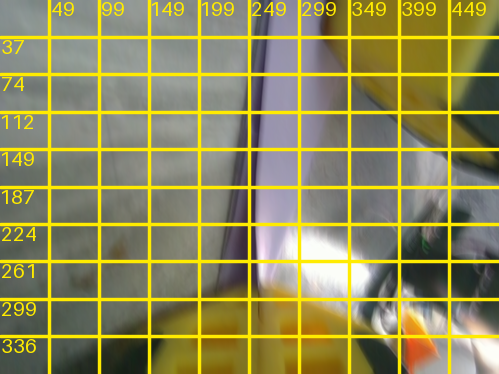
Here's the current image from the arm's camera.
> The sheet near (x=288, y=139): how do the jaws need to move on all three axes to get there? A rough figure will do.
9 mm to the right; 45 mm up; 20 mm forward.
